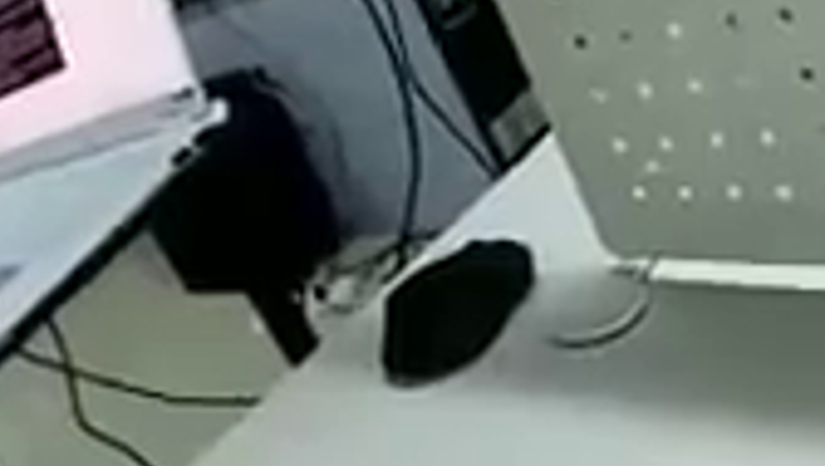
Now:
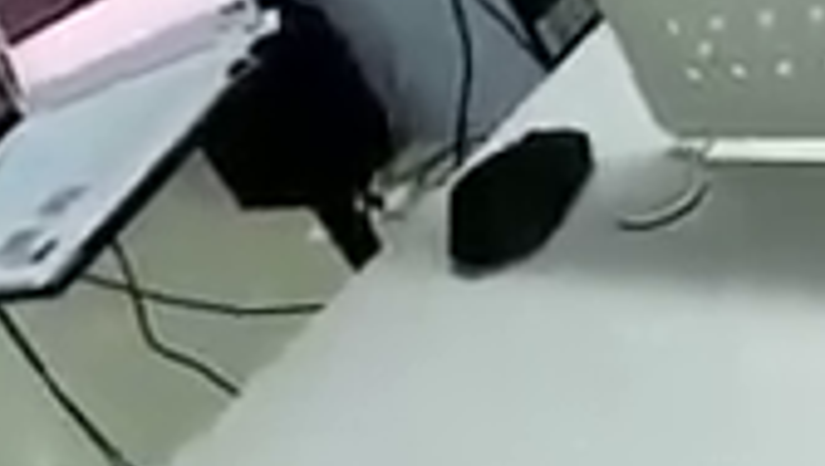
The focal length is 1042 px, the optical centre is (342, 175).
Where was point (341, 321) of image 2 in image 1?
[274, 418]
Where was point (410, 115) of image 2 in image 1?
[357, 208]
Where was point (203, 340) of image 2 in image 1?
[135, 426]
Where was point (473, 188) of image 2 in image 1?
[411, 296]
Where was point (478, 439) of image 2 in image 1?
out of view
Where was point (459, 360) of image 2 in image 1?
out of view
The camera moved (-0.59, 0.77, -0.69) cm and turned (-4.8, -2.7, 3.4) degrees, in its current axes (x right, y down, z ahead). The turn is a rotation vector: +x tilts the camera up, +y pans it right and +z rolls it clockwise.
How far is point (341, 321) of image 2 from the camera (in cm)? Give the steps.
In image 1: (274, 418)
Lens distortion: small
With the camera's turn undone = (274, 418) rotated by (4.8, 2.7, -3.4) degrees = (336, 329)
Parallax in y = 329 - 321 = 8 px, too small to triangulate
Depth by eye: about 55.8 cm
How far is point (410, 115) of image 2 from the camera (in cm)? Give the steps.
In image 1: (357, 208)
Lens distortion: small
With the camera's turn undone = (357, 208) rotated by (4.8, 2.7, -3.4) degrees = (406, 118)
Parallax in x = 406 - 410 = -4 px, too small to triangulate
Depth by eye: about 274.9 cm
